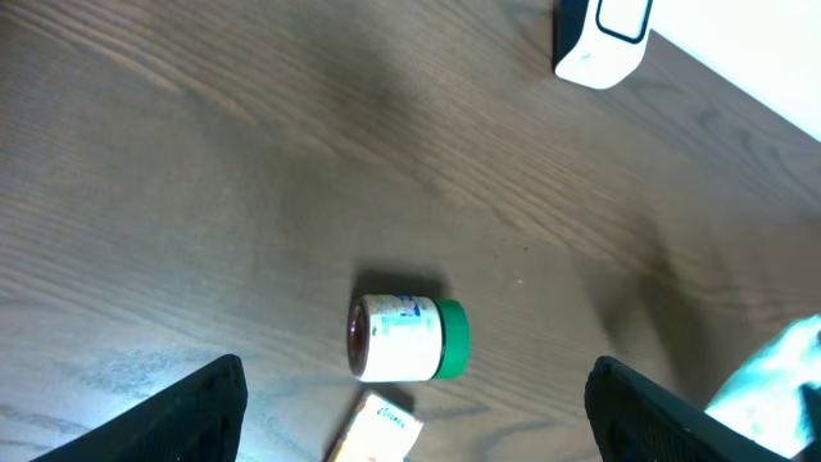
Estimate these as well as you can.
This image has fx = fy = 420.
Length of the jar (longest side)?
Around 9.9 centimetres

Judging by the image, how wide do you think the jar is?
Around 6.3 centimetres

Work out how far the jar is from the camera's viewpoint.
Around 30.9 centimetres

